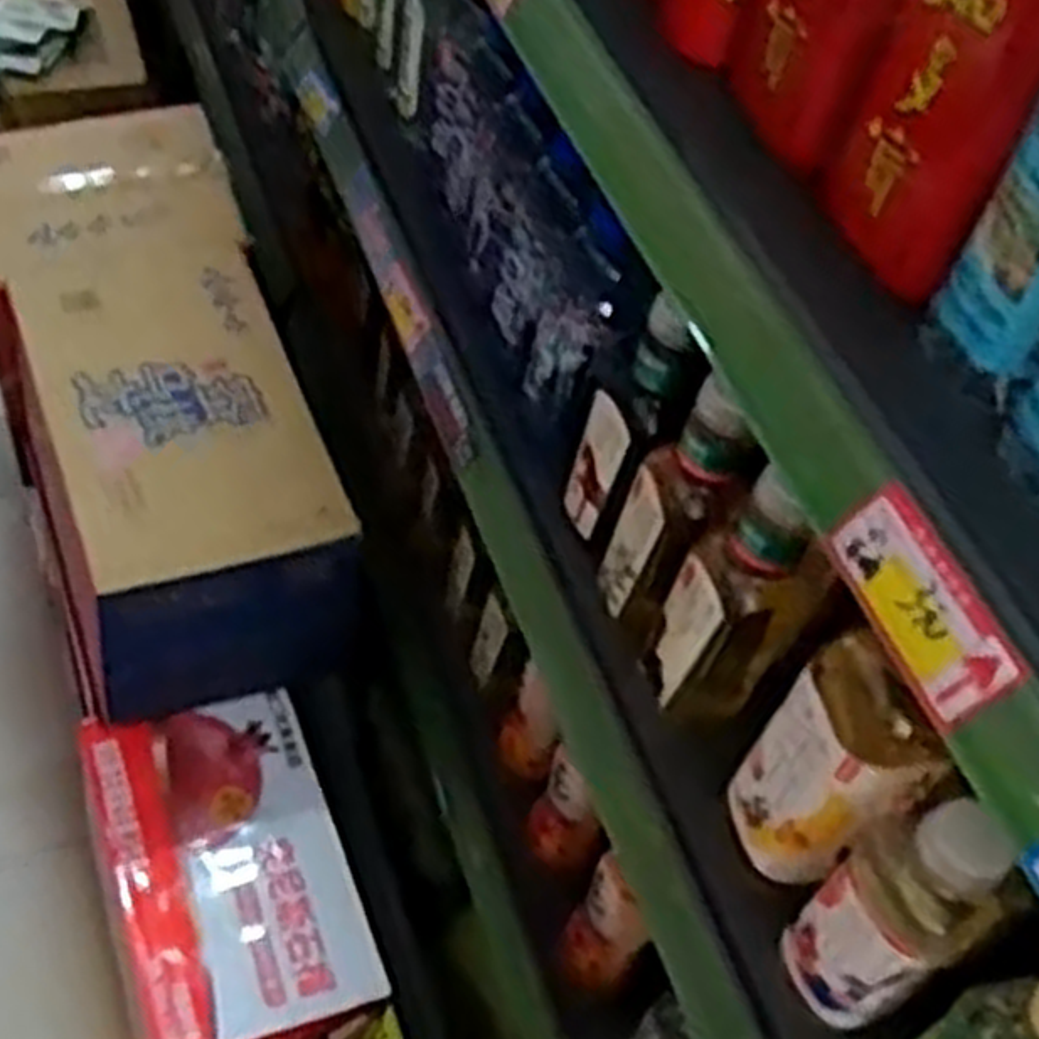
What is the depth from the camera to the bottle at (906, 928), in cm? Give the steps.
Opposite edges: (794, 987), (1003, 830)
Actual span across the view ~ 13.1 cm
Span in pixels = sqrt((1003 - 794)**2 + (987 - 830)**2) = 261 px
Focal length ~ 1310 px
Depth = focal length * actual span / span in pixels = 1310 * 13.1 / 261 = 65.8 cm
